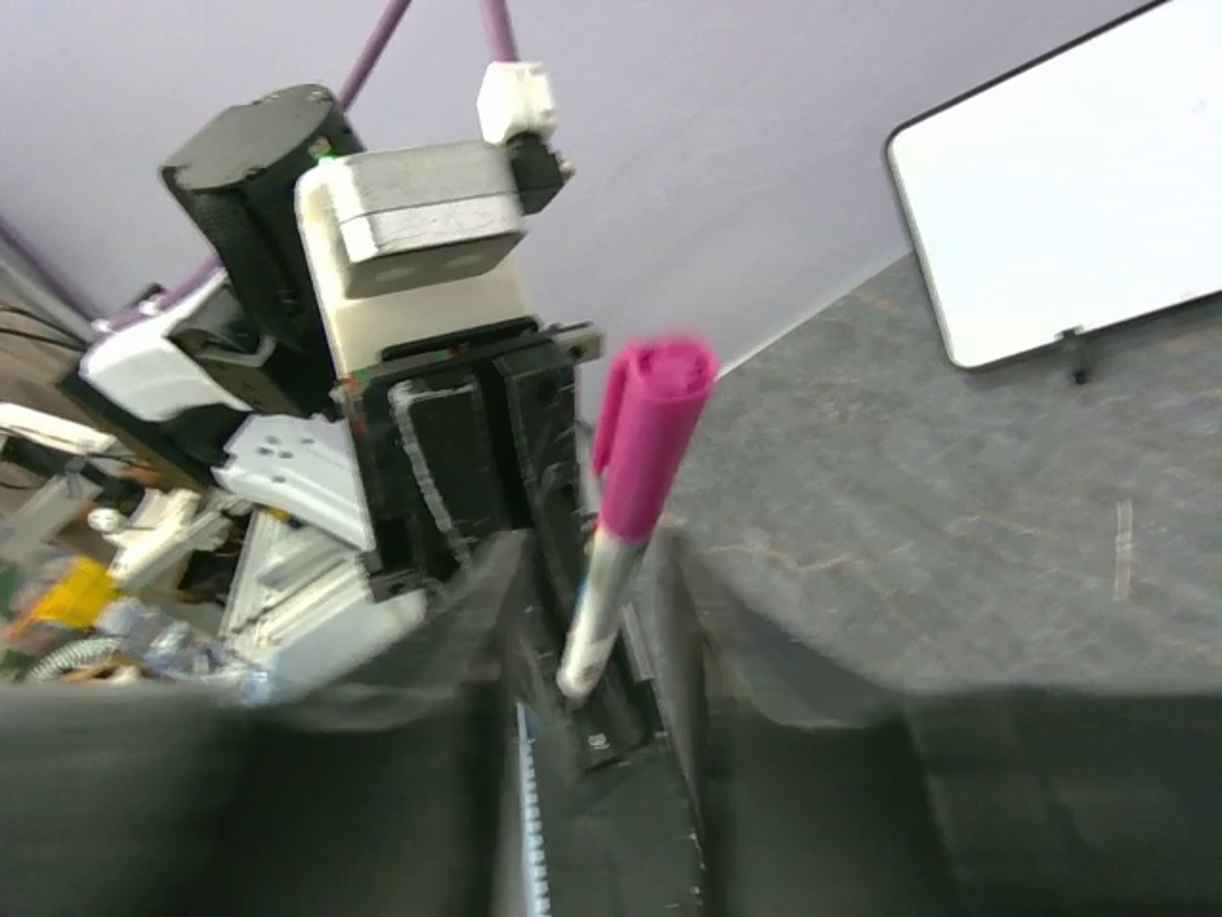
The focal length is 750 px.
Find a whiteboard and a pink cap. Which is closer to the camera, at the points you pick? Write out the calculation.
Whiteboard: at (1058, 190), depth ≈ 52.9 cm
Pink cap: at (663, 381), depth ≈ 8.6 cm
Comparison: 8.6 < 52.9
Closer to the camera: pink cap
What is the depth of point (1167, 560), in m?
0.421
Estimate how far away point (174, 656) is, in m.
0.821
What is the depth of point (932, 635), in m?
0.472
